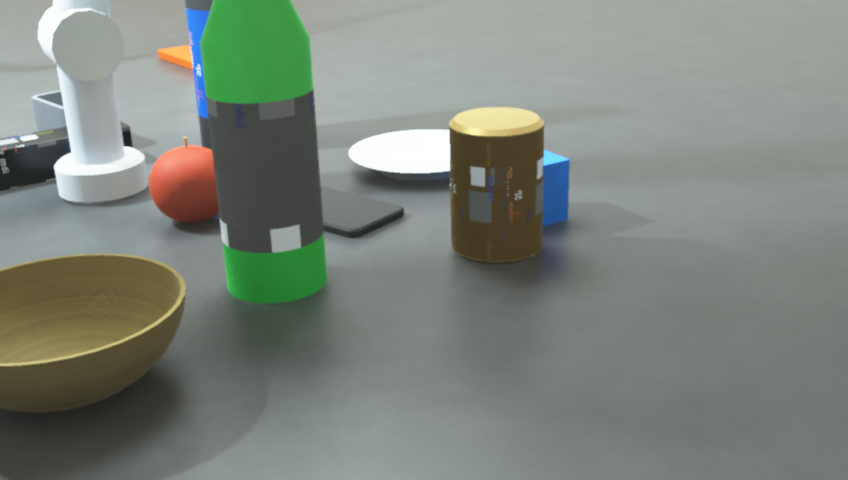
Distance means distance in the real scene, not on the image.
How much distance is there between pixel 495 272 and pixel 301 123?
0.629ft

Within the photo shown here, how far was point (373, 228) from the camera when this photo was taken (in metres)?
0.855

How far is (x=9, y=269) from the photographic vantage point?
2.173 feet

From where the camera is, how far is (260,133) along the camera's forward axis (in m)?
0.681

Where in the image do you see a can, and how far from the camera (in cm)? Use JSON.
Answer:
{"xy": [496, 184], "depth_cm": 75.3}

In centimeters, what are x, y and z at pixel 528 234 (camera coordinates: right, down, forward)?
(8.2, -0.4, 77.7)

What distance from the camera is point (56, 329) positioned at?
2.198 feet

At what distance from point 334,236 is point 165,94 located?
0.609 meters

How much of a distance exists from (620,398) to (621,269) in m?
0.192

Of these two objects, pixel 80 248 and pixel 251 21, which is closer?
pixel 251 21

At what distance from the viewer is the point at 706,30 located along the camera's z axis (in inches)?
65.81

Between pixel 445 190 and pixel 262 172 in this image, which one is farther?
pixel 445 190

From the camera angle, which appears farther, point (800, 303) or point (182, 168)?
point (182, 168)

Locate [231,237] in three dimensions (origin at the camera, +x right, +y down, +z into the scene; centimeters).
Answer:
(-14.0, -0.2, 72.0)

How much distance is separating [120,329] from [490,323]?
251 mm

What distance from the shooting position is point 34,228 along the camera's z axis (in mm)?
888

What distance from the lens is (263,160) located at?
2.257 ft

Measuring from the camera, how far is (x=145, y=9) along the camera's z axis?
2073 millimetres
